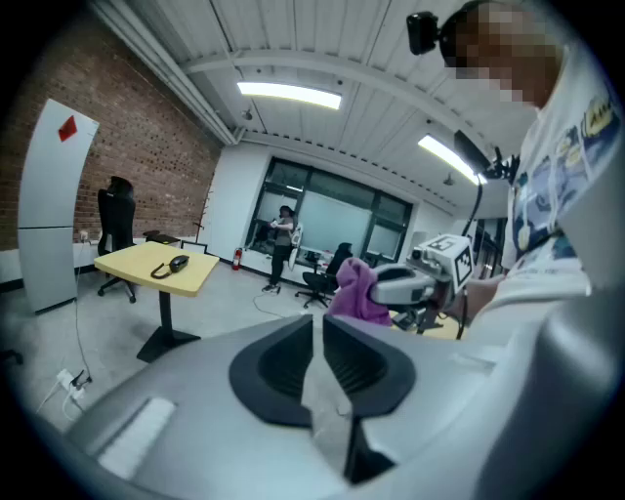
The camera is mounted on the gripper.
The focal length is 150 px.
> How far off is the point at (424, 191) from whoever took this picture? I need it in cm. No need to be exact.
278 cm.
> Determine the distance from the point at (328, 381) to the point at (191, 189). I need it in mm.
3506 mm.
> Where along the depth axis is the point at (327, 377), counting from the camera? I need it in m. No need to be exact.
1.02 m.
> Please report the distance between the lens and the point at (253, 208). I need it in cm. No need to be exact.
297 cm.
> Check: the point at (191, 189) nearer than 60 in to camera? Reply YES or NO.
NO.
